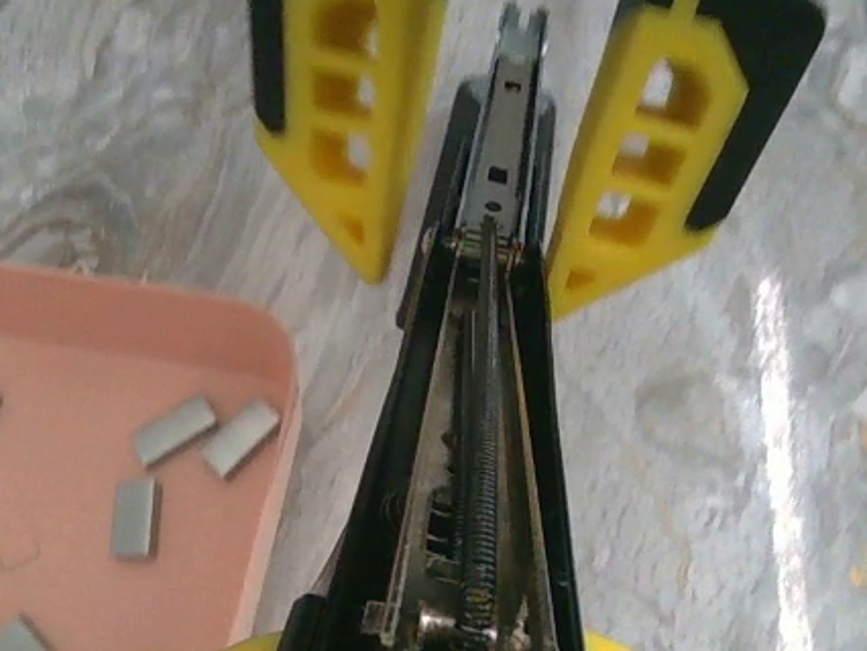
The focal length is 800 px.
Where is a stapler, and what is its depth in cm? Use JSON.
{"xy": [471, 501], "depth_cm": 8.0}
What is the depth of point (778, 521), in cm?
23.9
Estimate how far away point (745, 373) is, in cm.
25.6
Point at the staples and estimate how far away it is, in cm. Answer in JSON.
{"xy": [176, 430], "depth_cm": 25.5}
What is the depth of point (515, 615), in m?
0.071
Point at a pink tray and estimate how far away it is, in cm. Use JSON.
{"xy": [55, 460], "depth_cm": 25.9}
